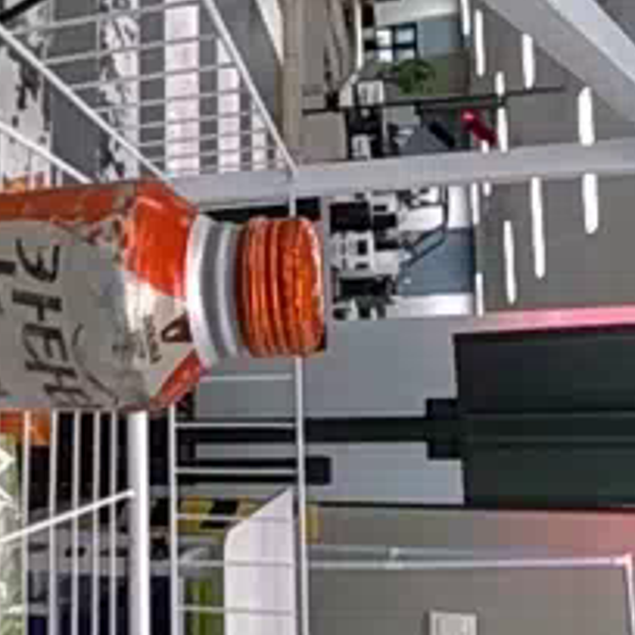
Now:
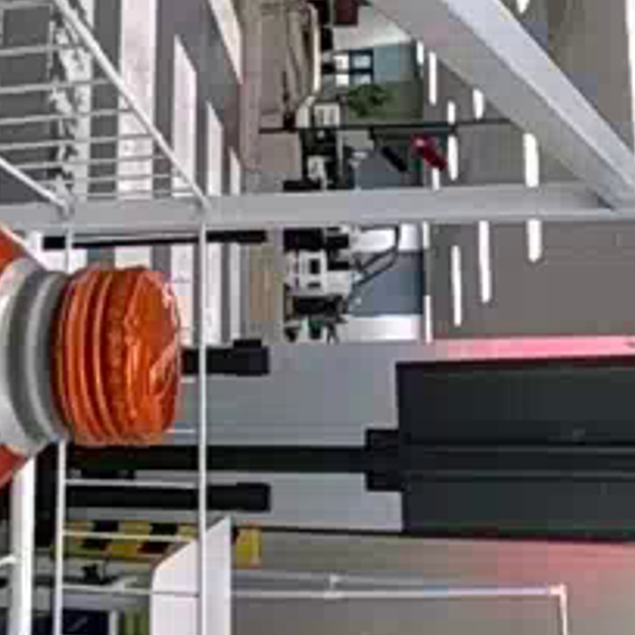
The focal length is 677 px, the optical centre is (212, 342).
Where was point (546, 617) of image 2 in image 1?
[611, 587]
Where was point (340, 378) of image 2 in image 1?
[397, 350]
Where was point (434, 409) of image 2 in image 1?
[493, 377]
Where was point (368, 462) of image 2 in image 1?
[430, 431]
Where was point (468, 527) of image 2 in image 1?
[531, 493]
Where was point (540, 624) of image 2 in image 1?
[605, 594]
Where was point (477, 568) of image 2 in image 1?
[539, 538]
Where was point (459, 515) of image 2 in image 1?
[521, 481]
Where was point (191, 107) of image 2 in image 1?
[234, 91]
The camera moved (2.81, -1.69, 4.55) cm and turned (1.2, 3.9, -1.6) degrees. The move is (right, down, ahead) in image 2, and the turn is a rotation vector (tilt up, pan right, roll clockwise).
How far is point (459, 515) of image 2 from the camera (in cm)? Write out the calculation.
Match in image 1: (521, 481)
Lens distortion: small
With the camera's turn undone = (521, 481) rotated by (-1.2, -3.9, 1.6) degrees = (464, 500)
Disparity in y = 500 − 515 = -15 px
Pixels from centre = 500 − 342 = 158 px
Depth = (focal length × move down − pixels from centre × move ahead) ÷ disparity = (677 × (-1.69) − 158 × 4.55) ÷ (-15) = (-1144.13 − 718.9) ÷ (-15) = -1863.03 ÷ (-15) = 124.2 cm
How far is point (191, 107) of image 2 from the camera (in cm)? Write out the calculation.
Match in image 1: (234, 91)
Lens distortion: small
With the camera's turn undone = (234, 91) rotated by (-1.2, -3.9, 1.6) degrees = (195, 107)
Disparity in x = 195 − 191 = 4 px, too small to triangulate
Depth by eye ≈ 440.1 cm
